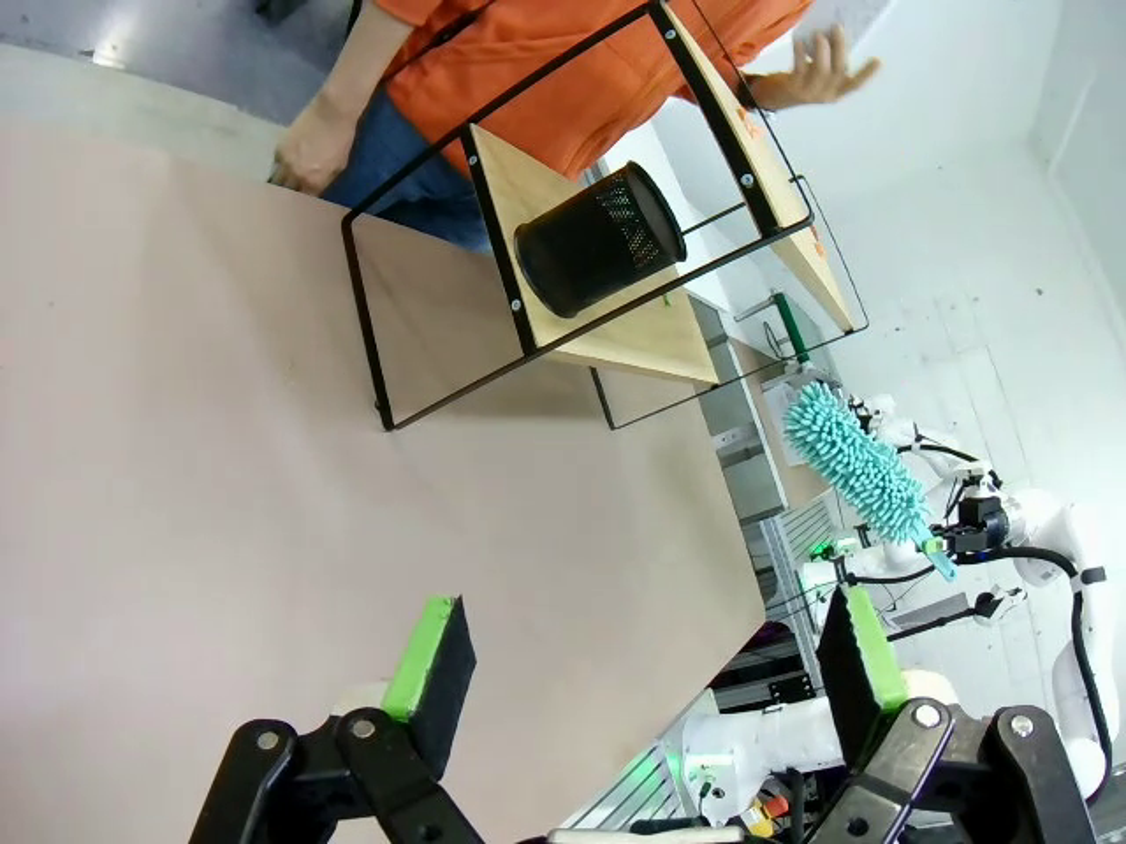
i need the depth for the black cylinder 400mm
What's the overall length of the black cylinder? 108mm
